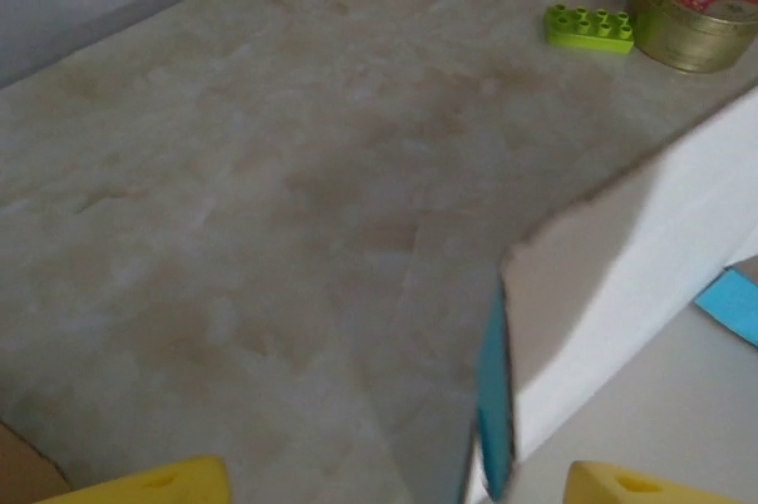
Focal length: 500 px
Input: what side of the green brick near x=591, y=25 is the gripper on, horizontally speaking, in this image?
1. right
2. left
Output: 2
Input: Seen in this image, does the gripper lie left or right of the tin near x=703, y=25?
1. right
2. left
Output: 2
